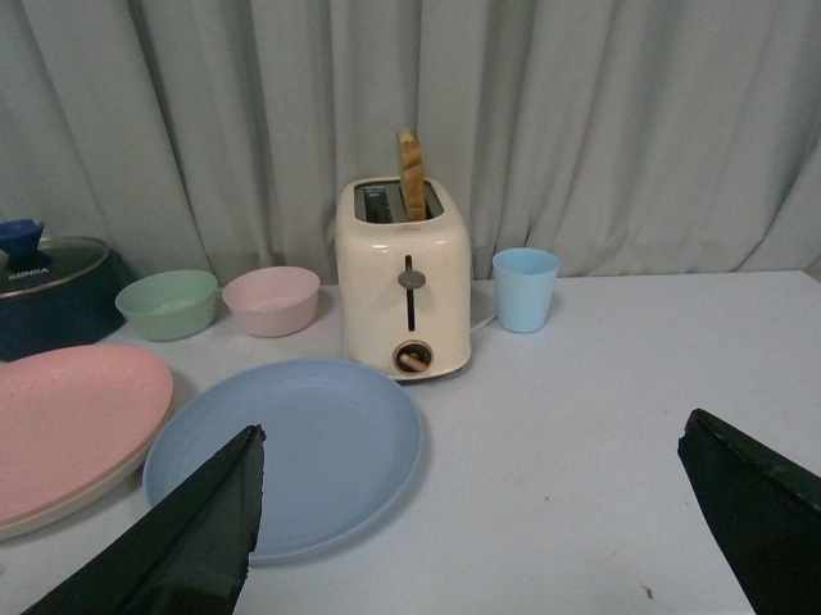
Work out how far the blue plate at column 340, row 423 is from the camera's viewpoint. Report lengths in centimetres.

48.1 cm from the camera.

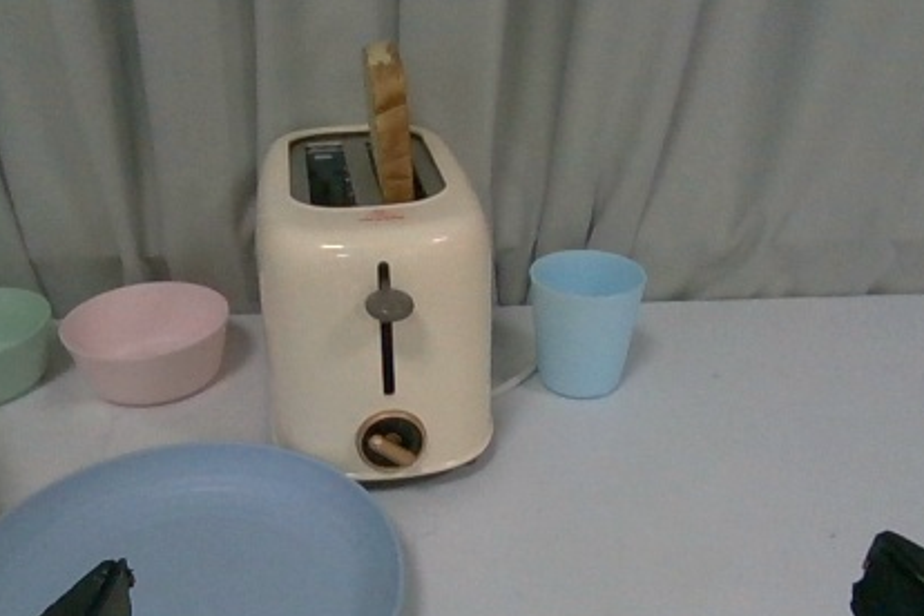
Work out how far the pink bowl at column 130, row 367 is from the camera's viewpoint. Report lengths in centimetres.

59.4 cm from the camera.

